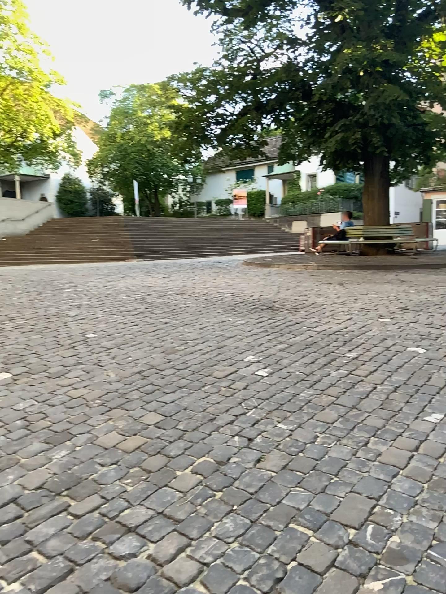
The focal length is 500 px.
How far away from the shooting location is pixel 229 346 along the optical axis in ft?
15.3

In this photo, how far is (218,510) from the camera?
2145 mm

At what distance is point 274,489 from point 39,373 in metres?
2.42

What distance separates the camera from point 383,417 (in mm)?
3018

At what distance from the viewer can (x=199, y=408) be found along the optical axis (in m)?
3.24

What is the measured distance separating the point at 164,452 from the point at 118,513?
539 millimetres

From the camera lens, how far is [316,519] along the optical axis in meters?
2.06

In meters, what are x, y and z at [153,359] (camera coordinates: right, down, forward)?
(-0.60, 0.60, 4.29)

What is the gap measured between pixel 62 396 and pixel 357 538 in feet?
7.43

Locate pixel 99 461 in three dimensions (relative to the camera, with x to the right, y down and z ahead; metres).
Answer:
(-0.64, 0.90, 2.59)

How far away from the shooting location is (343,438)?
2.76 meters

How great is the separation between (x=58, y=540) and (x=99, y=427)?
40.0 inches

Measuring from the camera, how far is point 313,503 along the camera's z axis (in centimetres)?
217

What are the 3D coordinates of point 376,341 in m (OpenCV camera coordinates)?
(1.47, 0.48, 4.71)

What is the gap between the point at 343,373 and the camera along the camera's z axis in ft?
12.5

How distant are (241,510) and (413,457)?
0.98m

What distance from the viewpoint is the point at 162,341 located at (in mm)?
4879

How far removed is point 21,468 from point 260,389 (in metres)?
1.66
